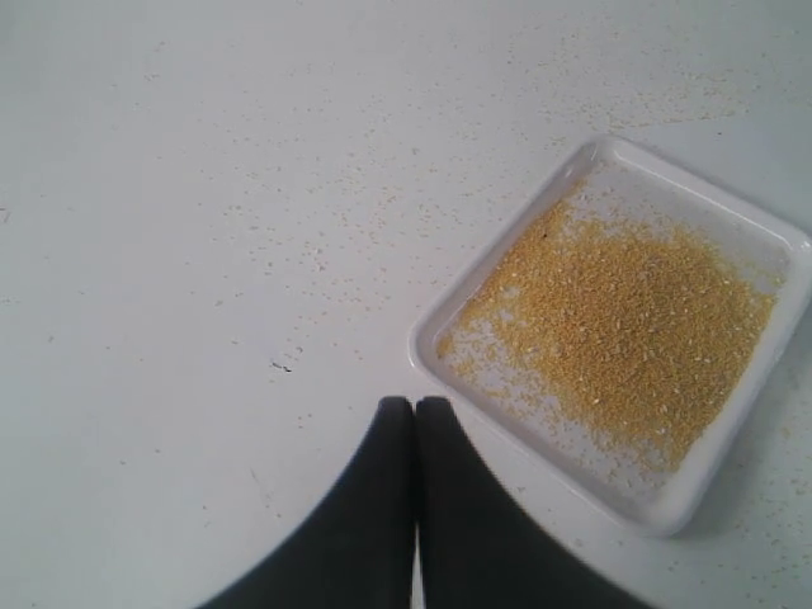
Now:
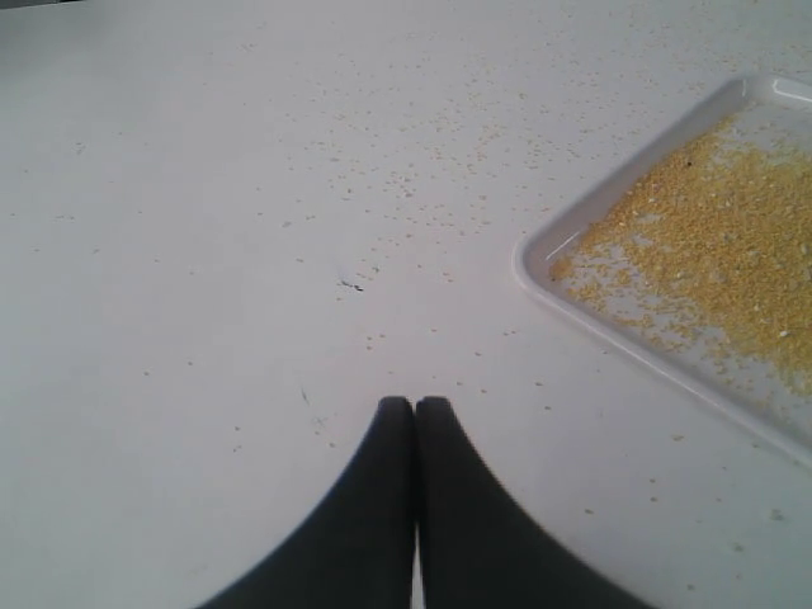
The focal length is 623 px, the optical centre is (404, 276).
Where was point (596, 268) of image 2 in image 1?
[471, 343]
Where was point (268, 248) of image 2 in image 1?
[206, 330]
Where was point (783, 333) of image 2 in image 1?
[597, 400]
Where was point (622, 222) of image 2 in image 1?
[491, 298]
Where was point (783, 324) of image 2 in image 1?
[597, 392]
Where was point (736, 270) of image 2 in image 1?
[570, 345]
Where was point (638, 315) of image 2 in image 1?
[500, 387]
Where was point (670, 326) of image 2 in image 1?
[521, 396]
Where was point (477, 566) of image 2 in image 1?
on the gripper
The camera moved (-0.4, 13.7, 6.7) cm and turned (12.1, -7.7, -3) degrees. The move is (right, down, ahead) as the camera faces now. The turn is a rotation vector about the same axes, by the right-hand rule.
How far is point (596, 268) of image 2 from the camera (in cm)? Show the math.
Same point in image 1: (471, 343)
Lens distortion: small
Corrected for the turn = (471, 343) rotated by (-12.1, 7.7, 3) degrees = (556, 491)
Parallax in y = 491 - 268 = 223 px
Pixels from centre = 491 - 276 = 215 px
Depth = (focal length * move down - pixels from centre * move ahead) / parallax = (623 * 13.7 - 215 * 6.7) / 223 = (8535.1 - 1440.5) / 223 = 7094.6 / 223 = 31.8 cm
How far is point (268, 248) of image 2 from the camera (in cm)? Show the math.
Same point in image 1: (206, 330)
Lens distortion: small
Corrected for the turn = (206, 330) rotated by (-12.1, 7.7, 3) degrees = (283, 454)
Parallax in y = 454 - 248 = 206 px
Pixels from centre = 454 - 276 = 178 px
Depth = (focal length * move down - pixels from centre * move ahead) / parallax = (623 * 13.7 - 178 * 6.7) / 206 = (8535.1 - 1192.6) / 206 = 7342.5 / 206 = 35.6 cm
